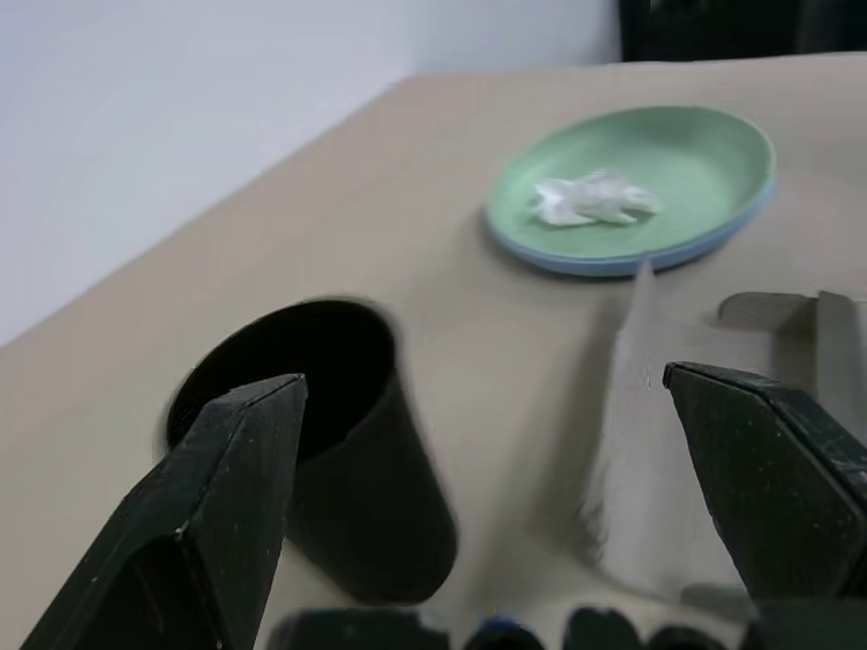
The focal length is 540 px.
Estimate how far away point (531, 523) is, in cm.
22.4
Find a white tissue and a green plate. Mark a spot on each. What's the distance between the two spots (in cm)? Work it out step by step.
White tissue: at (598, 197), depth ≈ 36.4 cm
Green plate: at (702, 159), depth ≈ 37.2 cm
Difference across the image ≈ 8.2 cm
Depth difference = 37.2 − 36.4 = 0.8 cm
Total distance = √(difference across the image² + depth difference²) = √(8.2² + 0.8²) = 8.2 cm
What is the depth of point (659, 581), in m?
0.193
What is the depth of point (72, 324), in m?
0.471
